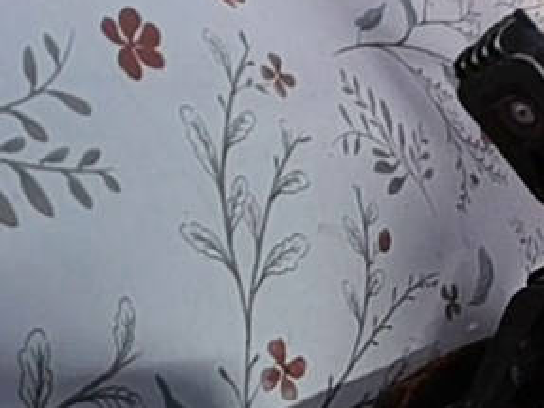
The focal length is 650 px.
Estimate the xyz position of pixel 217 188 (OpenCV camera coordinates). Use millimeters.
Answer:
(-12, -3, 141)

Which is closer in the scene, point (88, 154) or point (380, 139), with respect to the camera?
point (88, 154)

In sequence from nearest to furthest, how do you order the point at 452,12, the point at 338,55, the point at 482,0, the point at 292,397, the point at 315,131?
the point at 292,397, the point at 315,131, the point at 338,55, the point at 452,12, the point at 482,0

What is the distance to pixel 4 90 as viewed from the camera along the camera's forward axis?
0.109m

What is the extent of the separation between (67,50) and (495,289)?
6.96 inches

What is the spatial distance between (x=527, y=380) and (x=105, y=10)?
0.157 meters

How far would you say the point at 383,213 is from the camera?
0.616ft

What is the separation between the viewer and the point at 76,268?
0.364ft

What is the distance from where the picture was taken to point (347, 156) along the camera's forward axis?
0.594 ft

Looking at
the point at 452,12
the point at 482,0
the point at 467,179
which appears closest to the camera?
the point at 467,179

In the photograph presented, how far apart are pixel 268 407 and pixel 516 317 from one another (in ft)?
0.303

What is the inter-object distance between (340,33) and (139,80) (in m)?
0.087

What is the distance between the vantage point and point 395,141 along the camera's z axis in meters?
0.203

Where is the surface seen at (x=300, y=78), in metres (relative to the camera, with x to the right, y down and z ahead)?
(0.008, -0.034, 0.176)

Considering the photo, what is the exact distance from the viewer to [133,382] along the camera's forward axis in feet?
0.371

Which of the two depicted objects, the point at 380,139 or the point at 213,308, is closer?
the point at 213,308

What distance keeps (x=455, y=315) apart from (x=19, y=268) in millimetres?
146

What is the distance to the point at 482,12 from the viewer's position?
1.012 feet

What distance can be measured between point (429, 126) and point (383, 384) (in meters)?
0.098

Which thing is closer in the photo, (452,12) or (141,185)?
(141,185)

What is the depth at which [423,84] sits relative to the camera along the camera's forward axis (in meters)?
0.232

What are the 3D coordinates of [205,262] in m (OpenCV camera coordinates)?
(-0.014, 0.012, 0.133)

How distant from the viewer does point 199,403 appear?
0.402ft
